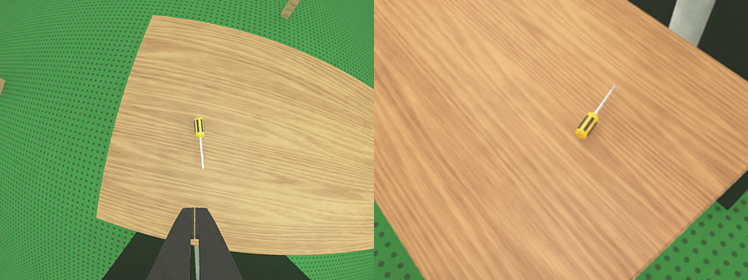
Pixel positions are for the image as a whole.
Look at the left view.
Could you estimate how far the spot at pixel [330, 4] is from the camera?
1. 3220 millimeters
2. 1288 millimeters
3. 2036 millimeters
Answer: 2.
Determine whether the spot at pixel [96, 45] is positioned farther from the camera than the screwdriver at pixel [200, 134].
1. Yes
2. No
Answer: 1.
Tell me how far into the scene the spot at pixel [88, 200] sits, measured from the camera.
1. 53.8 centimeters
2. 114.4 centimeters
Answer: 2.
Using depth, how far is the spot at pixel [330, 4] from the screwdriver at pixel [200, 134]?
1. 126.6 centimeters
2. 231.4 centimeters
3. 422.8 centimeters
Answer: 2.
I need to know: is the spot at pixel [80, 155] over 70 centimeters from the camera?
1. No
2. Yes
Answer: 2.
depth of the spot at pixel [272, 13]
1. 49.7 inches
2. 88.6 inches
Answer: 1.
